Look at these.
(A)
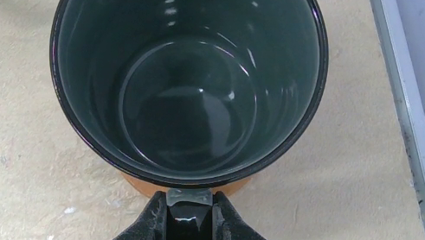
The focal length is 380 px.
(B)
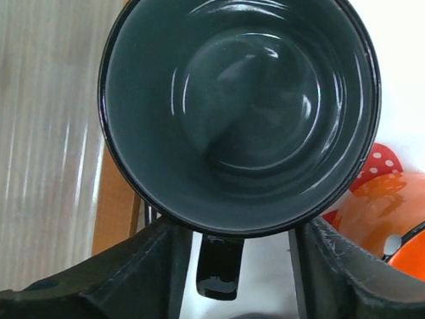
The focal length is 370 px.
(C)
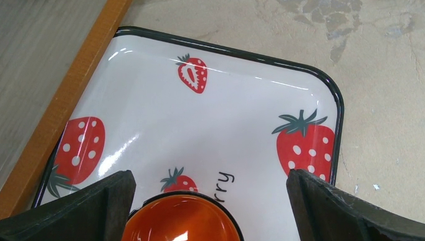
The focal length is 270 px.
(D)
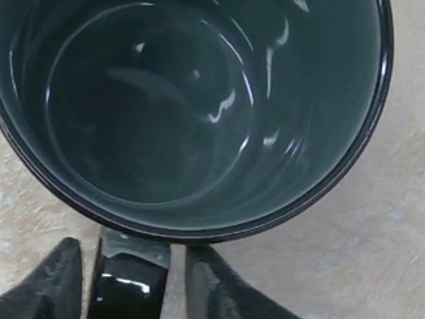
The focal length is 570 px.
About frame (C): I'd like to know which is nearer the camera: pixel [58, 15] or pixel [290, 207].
Pixel [290, 207].

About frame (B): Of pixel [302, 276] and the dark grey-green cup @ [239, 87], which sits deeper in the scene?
The dark grey-green cup @ [239, 87].

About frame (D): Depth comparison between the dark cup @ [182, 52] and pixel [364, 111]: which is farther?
The dark cup @ [182, 52].

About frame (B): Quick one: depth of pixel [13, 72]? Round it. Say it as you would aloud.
Twenty-two centimetres.

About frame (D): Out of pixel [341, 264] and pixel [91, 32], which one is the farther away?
Pixel [341, 264].

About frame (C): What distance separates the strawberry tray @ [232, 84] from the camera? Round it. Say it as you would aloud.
Twenty-eight centimetres.

